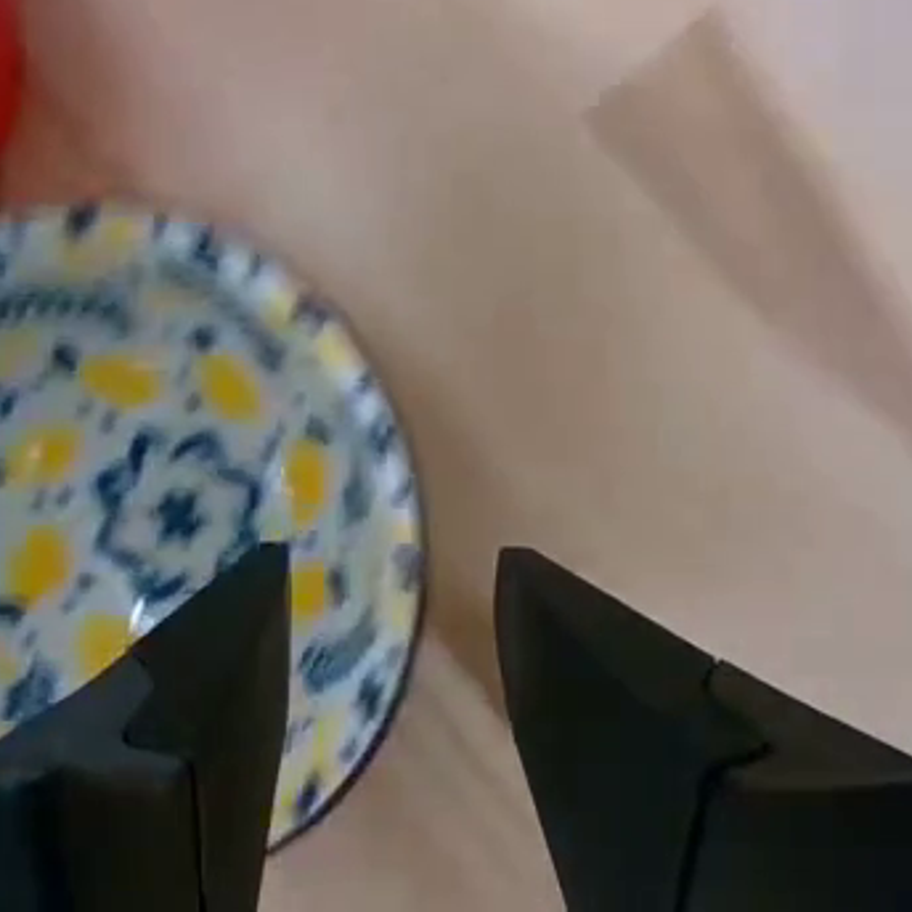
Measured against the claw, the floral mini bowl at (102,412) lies left.
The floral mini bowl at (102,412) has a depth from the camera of 0.19 m.
